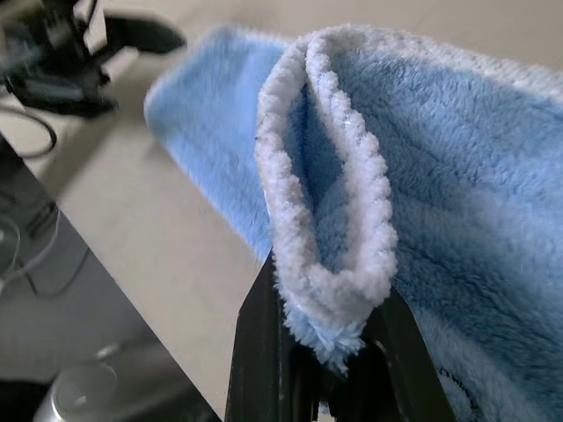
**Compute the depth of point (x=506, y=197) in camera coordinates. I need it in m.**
0.091

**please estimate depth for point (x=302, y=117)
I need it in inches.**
3.3

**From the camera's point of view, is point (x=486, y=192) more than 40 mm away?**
Yes

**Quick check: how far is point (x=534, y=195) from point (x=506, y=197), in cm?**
0.6

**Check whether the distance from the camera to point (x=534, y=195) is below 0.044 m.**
No

